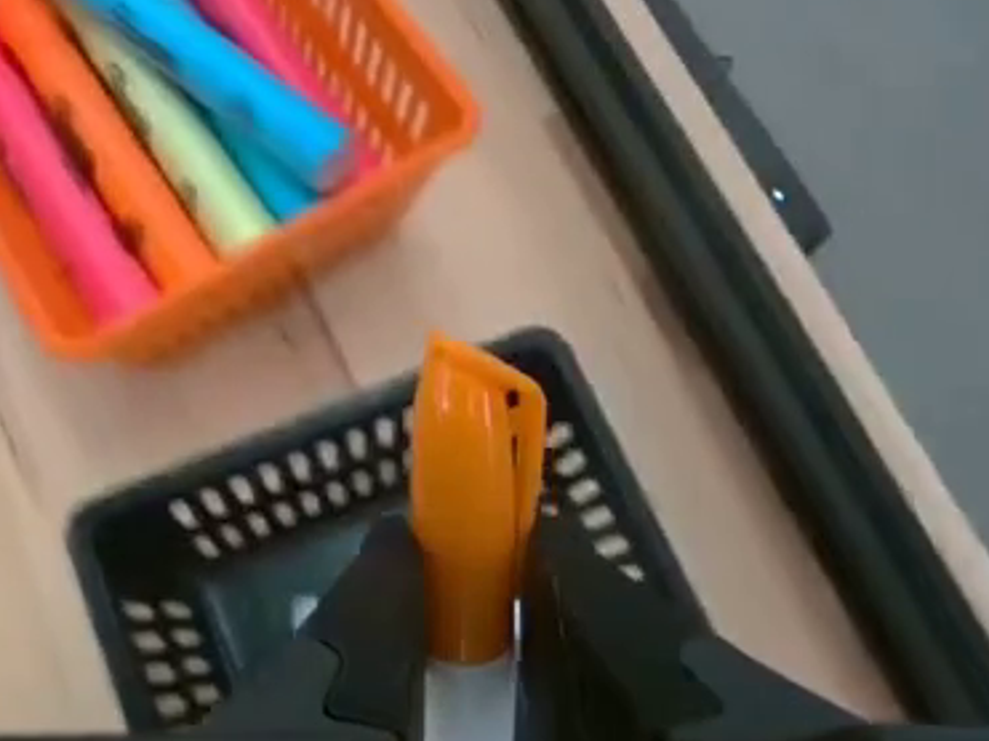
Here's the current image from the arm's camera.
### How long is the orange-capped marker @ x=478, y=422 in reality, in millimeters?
38 millimeters

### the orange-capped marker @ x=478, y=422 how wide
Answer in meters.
0.015 meters

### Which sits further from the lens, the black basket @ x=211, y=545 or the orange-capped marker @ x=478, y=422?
the black basket

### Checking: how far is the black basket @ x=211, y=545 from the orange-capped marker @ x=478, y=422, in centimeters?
12.9 centimeters

